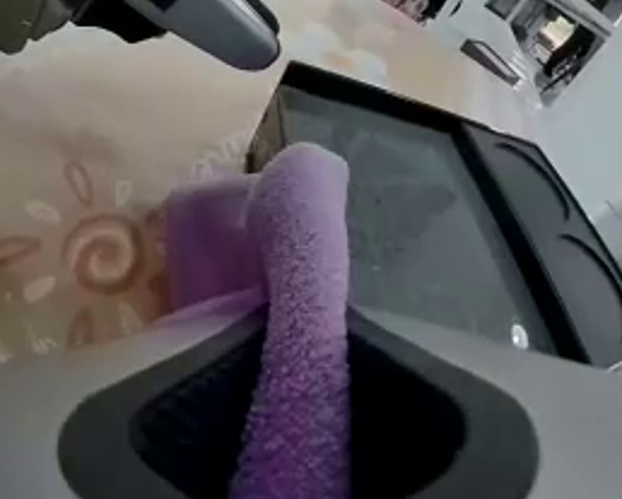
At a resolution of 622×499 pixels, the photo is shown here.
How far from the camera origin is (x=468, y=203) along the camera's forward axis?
0.229 meters

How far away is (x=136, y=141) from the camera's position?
0.220 m

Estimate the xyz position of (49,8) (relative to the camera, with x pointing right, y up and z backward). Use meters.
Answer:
(-0.128, 0.105, -0.125)

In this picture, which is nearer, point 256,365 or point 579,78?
point 256,365

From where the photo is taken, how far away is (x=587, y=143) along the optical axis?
0.833 metres

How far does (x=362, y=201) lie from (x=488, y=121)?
427 millimetres

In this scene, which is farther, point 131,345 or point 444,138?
point 444,138

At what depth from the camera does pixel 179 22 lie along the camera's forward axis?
13.4 centimetres

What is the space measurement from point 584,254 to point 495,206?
8.1 cm

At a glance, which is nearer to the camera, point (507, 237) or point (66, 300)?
point (66, 300)

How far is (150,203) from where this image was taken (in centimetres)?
20.4

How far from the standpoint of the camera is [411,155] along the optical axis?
0.750 feet

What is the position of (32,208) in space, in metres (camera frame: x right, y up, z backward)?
(-0.147, 0.013, -0.169)

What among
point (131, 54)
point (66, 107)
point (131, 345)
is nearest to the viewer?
point (131, 345)

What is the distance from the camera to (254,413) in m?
0.092

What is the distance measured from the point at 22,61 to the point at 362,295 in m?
0.279

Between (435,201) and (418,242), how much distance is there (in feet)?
0.132

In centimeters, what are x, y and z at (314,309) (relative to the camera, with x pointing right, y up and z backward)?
(0.1, -1.6, -9.9)

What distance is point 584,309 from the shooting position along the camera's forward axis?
0.198 m

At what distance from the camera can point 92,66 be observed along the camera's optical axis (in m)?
0.230

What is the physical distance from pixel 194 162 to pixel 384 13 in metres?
0.591

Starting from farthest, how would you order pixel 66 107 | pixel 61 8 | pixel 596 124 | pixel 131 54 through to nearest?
pixel 596 124
pixel 131 54
pixel 66 107
pixel 61 8

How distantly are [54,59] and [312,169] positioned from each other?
0.244 metres
